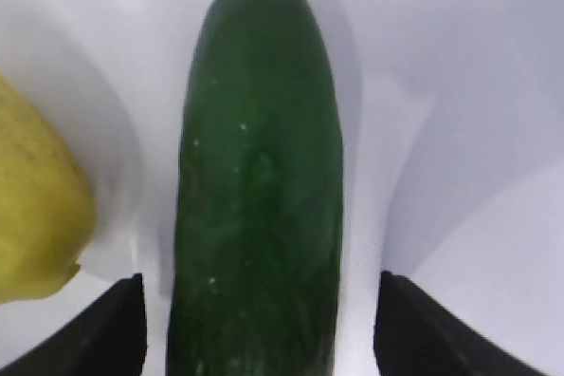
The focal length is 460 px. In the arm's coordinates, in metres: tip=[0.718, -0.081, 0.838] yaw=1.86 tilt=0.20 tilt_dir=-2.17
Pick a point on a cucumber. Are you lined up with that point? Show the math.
Cucumber: pixel (256, 238)
Spot straight below the gripper: (258, 308)
Error right in the image: about 0.002 m
Error up in the image: about 0.024 m
Image right, in the arm's axes = (cos(yaw), sin(yaw)) = (cos(1.86), sin(1.86)) = (-0.285, 0.958)
Image up, in the arm's axes = (-sin(yaw), cos(yaw)) = (-0.958, -0.285)
Move = error right * image right + error up * image up = 0.002 * (-0.285, 0.958) + 0.024 * (-0.958, -0.285) = (-0.024, -0.005) m
Target = tip + move = (0.718, -0.081) + (-0.024, -0.005) = (0.694, -0.086) m
Length of the move = sqrt((-0.024)^2 + (-0.005)^2) = 0.025 m
Lined up (within 0.02 m)? 0.025 >= 0.02, so no
